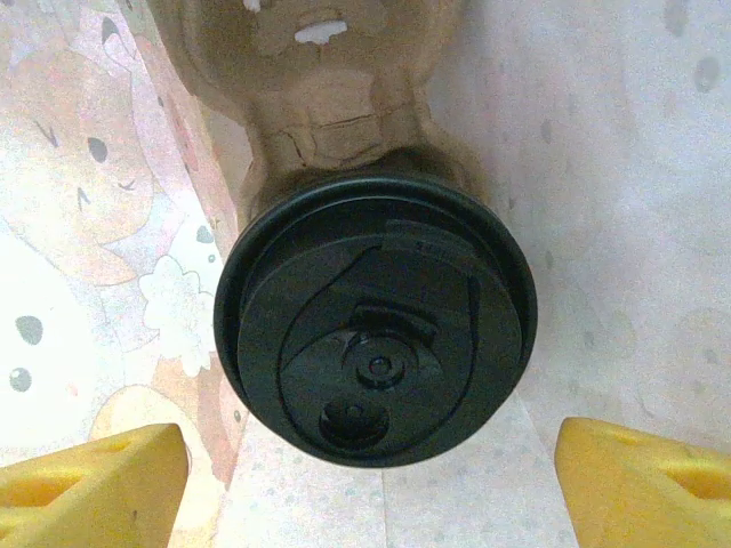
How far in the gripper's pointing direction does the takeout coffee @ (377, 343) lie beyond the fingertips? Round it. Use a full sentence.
Counting only the direction the gripper points, the takeout coffee @ (377, 343) is ahead of the jaw tips by 2cm.
